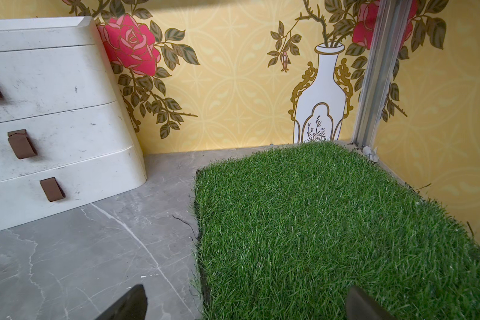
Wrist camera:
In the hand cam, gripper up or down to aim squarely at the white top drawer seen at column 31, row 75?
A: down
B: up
B

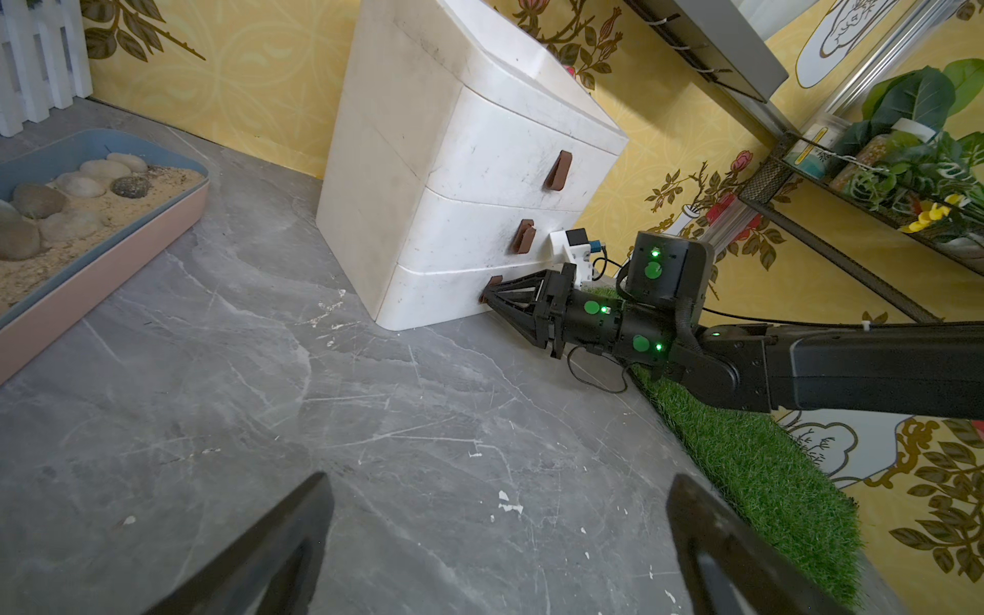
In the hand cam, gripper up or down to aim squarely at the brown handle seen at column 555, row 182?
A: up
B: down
A

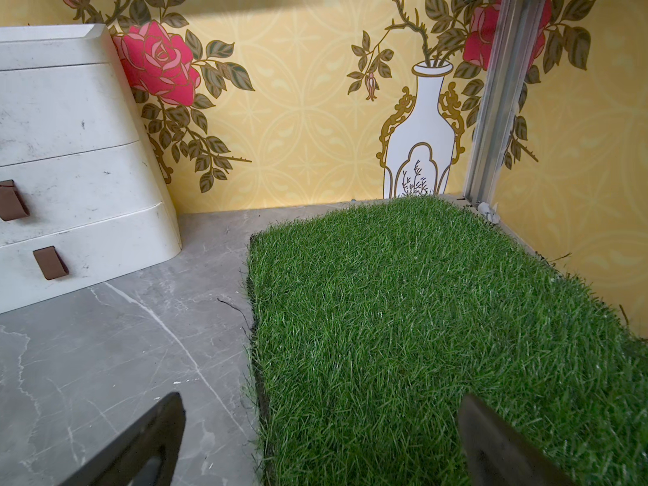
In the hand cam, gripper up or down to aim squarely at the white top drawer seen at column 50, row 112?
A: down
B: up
B

